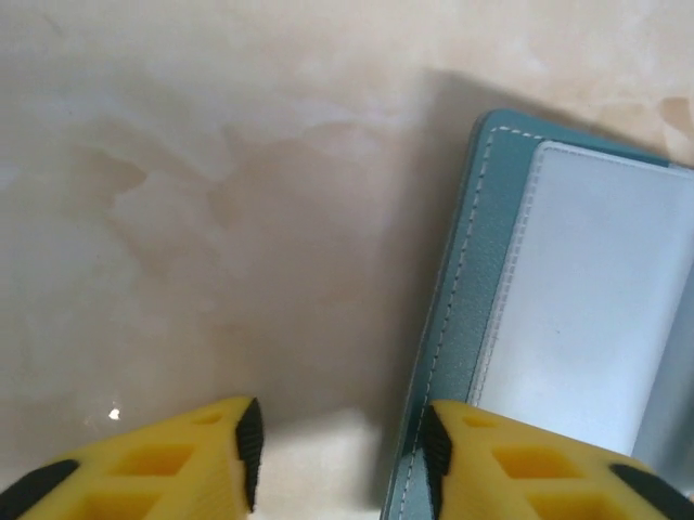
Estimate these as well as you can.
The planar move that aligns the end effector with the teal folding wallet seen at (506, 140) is 3.1cm right and 5.7cm up.
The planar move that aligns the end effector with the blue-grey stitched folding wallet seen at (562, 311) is 5.3cm right and 1.6cm up.
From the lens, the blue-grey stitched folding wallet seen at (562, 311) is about 10.4cm away.
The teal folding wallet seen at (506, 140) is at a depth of 8.2cm.
